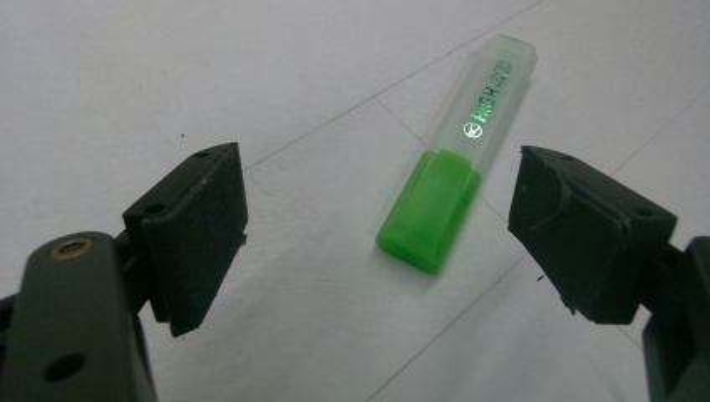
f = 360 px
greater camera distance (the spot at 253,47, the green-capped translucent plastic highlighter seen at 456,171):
spot at 253,47
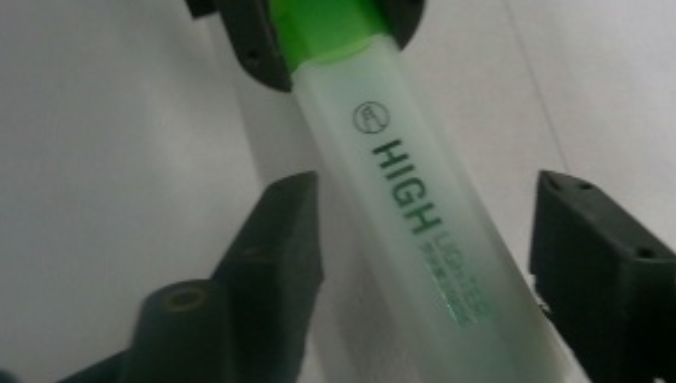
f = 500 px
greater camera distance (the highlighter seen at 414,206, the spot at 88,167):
spot at 88,167
